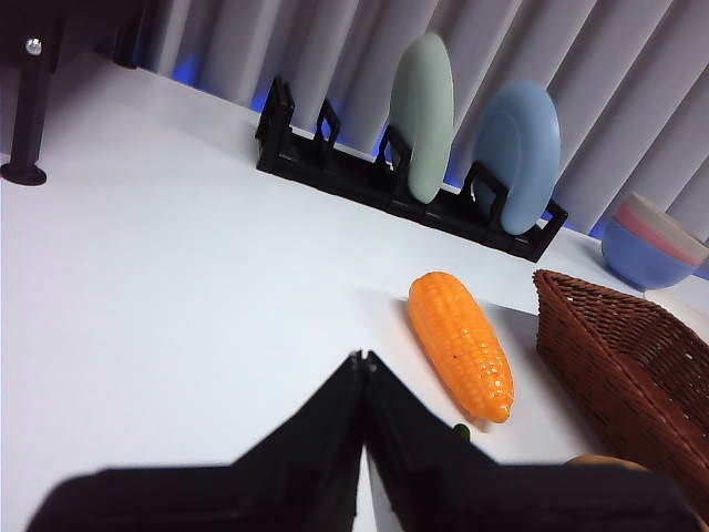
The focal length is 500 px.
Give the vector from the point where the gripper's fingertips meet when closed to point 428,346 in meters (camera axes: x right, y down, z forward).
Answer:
(0.049, 0.033, 0.246)

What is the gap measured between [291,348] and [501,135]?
0.463 m

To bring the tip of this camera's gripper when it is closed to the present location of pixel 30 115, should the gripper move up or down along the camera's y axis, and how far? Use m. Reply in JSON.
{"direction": "up", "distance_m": 0.126}

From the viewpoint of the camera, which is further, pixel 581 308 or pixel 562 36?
pixel 562 36

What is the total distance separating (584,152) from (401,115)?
48.5 centimetres

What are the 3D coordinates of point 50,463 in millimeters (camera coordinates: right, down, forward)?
(-125, 79, 202)

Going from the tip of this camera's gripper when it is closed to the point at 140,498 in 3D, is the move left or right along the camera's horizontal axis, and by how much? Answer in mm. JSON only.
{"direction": "left", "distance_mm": 23}

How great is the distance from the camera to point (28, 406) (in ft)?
0.713

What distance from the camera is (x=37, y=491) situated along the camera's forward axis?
0.191 metres

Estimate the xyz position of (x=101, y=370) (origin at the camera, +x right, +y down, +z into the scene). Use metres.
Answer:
(-0.128, 0.051, 0.248)

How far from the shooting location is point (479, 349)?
1.143ft

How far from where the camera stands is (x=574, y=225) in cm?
100.9

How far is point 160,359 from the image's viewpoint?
271mm

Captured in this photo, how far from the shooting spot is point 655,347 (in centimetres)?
51.6

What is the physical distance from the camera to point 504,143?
2.138ft

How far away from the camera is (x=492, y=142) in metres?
0.685

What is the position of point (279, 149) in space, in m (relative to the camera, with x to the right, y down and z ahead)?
(-0.093, -0.131, 0.562)

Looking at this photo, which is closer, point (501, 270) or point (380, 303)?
point (380, 303)

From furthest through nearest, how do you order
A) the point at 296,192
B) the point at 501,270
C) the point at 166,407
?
the point at 501,270 → the point at 296,192 → the point at 166,407

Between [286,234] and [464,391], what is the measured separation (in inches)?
8.49

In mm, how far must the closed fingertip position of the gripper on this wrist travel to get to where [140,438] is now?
147

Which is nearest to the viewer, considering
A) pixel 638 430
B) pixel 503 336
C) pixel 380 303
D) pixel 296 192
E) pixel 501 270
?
pixel 638 430

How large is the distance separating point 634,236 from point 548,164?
0.886 ft

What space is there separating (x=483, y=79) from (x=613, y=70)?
0.216 m

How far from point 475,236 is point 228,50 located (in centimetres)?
43.2

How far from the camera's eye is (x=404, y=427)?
3.53 inches
